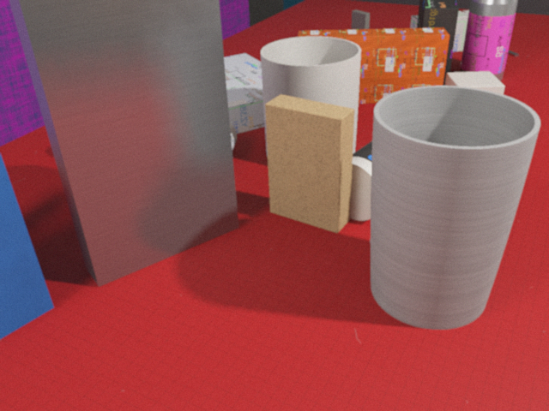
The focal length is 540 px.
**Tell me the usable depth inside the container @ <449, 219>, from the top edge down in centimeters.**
15.7

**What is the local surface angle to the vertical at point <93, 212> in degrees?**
0

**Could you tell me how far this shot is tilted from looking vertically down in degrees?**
57

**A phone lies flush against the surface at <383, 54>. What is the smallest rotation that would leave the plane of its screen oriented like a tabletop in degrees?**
90

